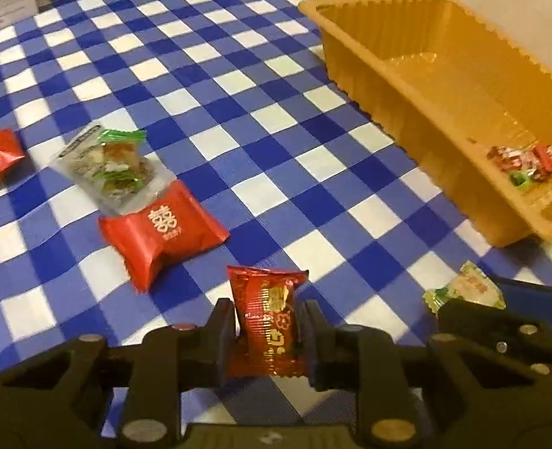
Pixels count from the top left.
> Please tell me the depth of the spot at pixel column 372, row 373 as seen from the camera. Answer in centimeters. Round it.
~8 centimetres
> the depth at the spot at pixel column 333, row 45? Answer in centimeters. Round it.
~32 centimetres
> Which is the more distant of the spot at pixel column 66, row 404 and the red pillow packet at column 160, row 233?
the red pillow packet at column 160, row 233
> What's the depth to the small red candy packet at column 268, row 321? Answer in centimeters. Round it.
~14 centimetres
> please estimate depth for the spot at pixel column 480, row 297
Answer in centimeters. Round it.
~18 centimetres
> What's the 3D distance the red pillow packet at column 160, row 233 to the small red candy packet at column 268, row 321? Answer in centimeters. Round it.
~10 centimetres
